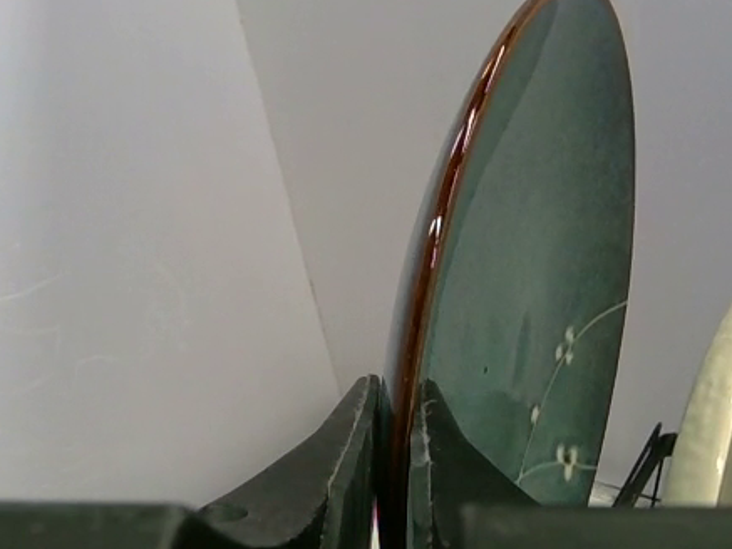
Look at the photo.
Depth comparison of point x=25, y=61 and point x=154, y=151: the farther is point x=154, y=151.
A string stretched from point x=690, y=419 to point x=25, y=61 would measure 55.5 centimetres.
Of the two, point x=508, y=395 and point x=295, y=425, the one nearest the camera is point x=508, y=395.
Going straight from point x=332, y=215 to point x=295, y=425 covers 27.7 centimetres.
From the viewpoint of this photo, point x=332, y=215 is 74.5 centimetres away.
